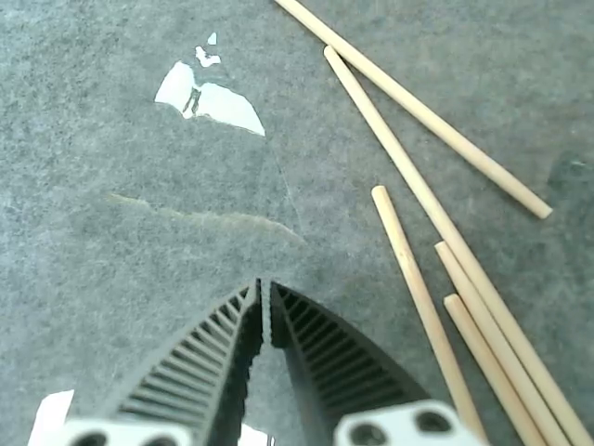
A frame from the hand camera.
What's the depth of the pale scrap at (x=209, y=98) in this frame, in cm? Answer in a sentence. The pale scrap at (x=209, y=98) appears at a camera distance of 17.3cm.
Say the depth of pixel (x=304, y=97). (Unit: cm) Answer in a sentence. From the lens, pixel (x=304, y=97) is about 16.9cm away.
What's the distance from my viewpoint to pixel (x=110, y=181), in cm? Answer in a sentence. The z-distance from the camera to pixel (x=110, y=181) is 16.7cm.
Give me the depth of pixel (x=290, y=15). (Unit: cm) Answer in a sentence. Pixel (x=290, y=15) lies at roughly 17.6cm from the camera.
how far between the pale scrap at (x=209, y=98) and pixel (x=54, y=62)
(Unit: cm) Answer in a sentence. The distance from the pale scrap at (x=209, y=98) to pixel (x=54, y=62) is 7.1cm.
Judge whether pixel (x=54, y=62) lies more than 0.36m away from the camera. no
